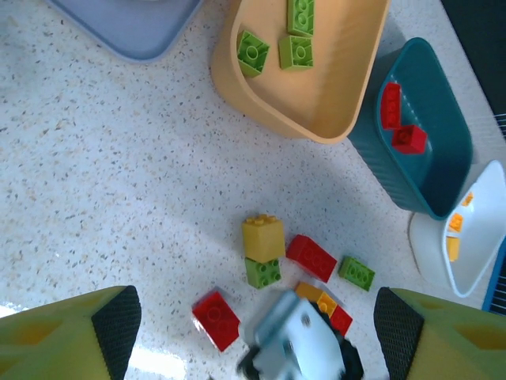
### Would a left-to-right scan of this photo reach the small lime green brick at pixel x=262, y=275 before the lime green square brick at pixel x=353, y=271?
yes

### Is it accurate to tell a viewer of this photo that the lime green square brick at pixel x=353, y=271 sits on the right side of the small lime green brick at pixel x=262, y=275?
yes

